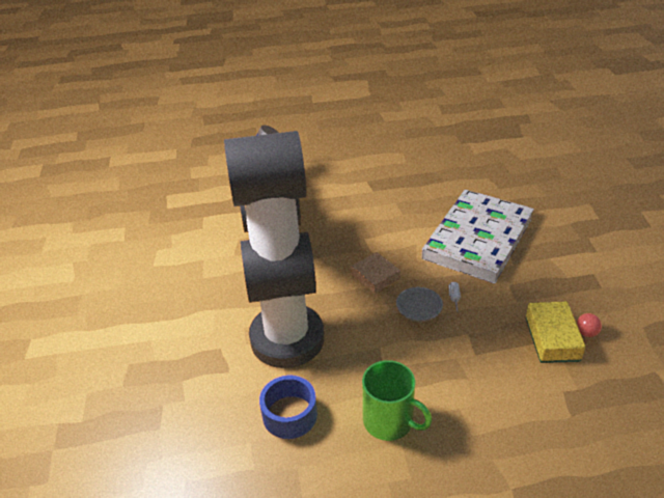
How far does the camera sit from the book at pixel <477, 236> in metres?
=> Around 1.40 metres.
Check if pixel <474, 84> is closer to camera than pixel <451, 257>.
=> no
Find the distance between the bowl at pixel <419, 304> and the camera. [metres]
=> 1.29 metres from the camera.
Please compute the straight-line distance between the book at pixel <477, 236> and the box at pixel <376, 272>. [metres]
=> Best guess: 0.24 metres.
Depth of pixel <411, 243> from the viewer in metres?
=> Approximately 1.44 metres.
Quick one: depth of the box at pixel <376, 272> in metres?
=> That's 1.34 metres.
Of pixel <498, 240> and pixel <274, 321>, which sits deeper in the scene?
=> Pixel <498, 240>, by depth.
